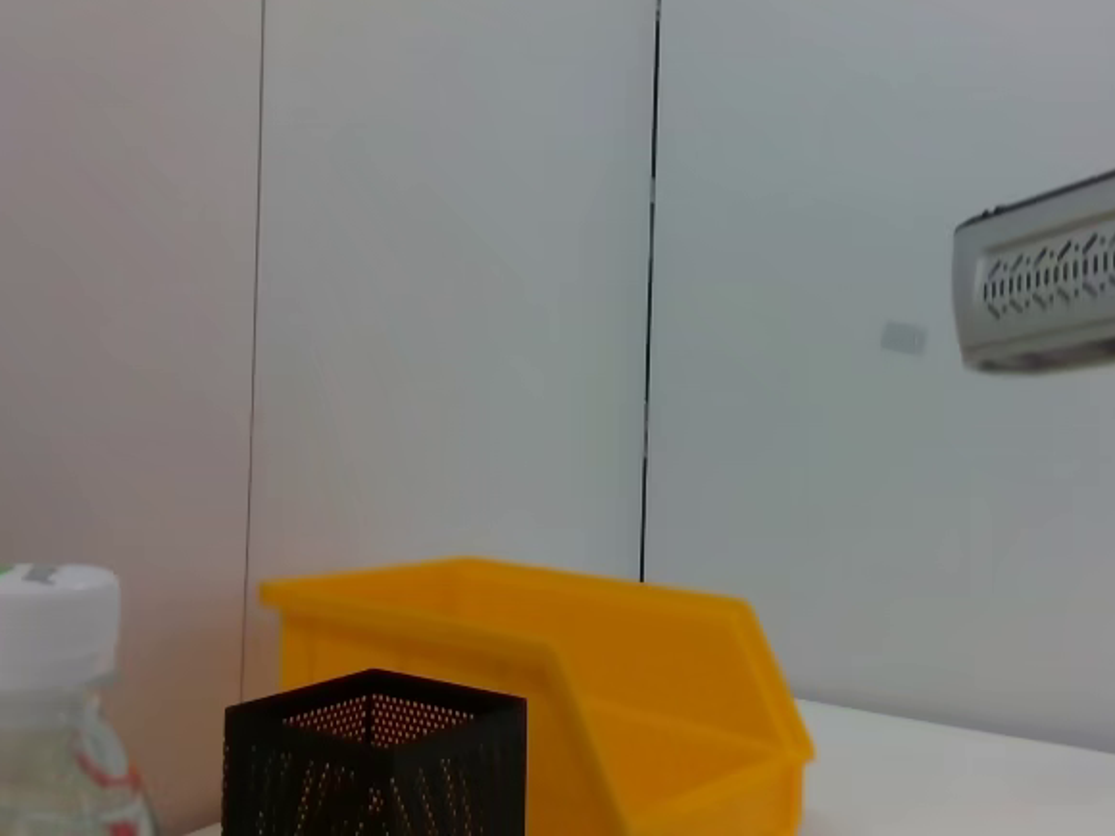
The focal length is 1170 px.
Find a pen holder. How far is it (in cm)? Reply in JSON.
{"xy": [371, 760], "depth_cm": 33.7}
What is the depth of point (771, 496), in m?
0.868
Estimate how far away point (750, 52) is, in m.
0.880
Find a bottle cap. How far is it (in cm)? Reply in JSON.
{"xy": [24, 615], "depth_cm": 19.3}
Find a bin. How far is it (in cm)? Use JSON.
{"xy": [564, 681], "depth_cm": 42.9}
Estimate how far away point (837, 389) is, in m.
0.843
